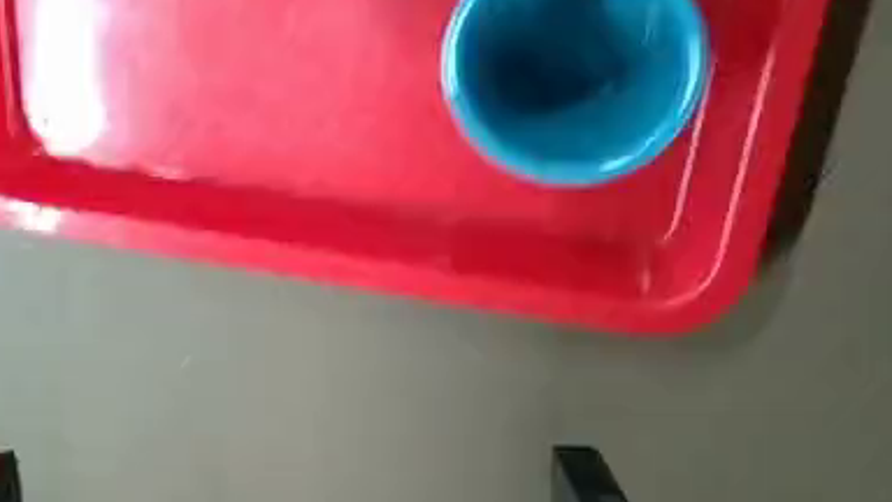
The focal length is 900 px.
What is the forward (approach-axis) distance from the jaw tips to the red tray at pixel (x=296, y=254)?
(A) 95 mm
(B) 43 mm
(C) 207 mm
(C)
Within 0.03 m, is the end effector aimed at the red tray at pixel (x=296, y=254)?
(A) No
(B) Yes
(B)
